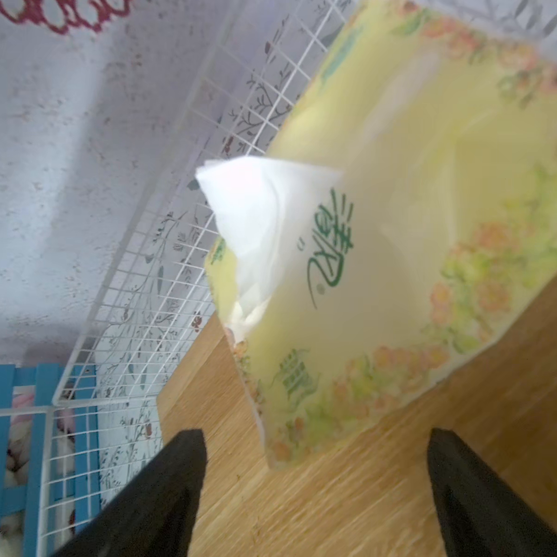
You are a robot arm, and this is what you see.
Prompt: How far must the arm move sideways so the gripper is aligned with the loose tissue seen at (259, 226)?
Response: 2.1 centimetres left

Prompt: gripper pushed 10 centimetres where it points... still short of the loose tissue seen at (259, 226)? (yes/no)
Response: No

